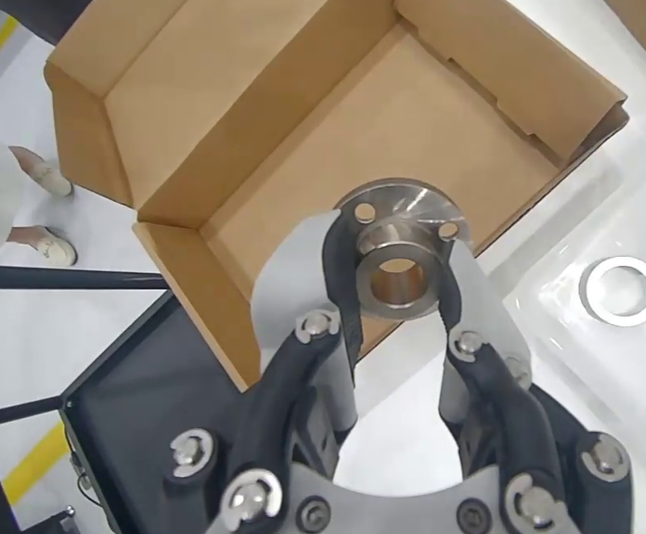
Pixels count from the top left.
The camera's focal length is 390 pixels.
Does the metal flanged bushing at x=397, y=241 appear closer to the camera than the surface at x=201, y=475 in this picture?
no
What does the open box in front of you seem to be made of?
Brown cardboard
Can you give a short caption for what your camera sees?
Gripper holding a flanged part over an open box
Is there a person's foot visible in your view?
Yes, a person's feet in light shoes can be seen at the left edge.
